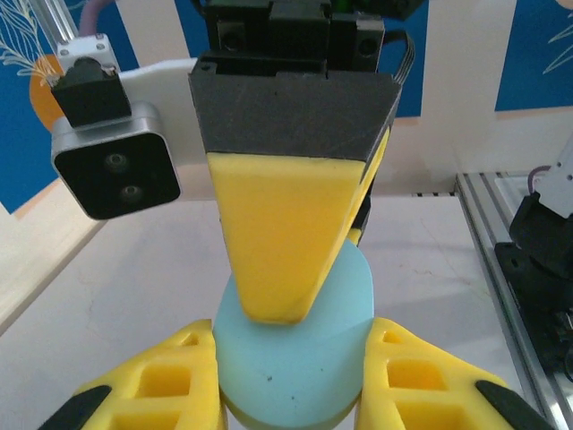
Query: distance from camera to the spot at pixel (351, 166) (meters)? A rough figure will do. Digits only.
Result: 0.07
Query: Is distance camera to the charging case at (295, 371) smaller than 0.04 metres? (yes/no)
Result: No
Query: Which lies at the greater depth: the spot at pixel (132, 289) or the spot at pixel (141, 192)?
Result: spot at pixel (132, 289)
Query: Please identify which of the spot at pixel (492, 274) and the spot at pixel (135, 149) is nearest the camera.
Result: spot at pixel (135, 149)
Query: Judge whether the spot at pixel (167, 286) lies more than 0.3 metres away from the camera. (yes/no)
Result: Yes
Query: What's the depth of the spot at pixel (431, 288) in this frame (meters)? A rough figure will do. Digits only.
Result: 0.48
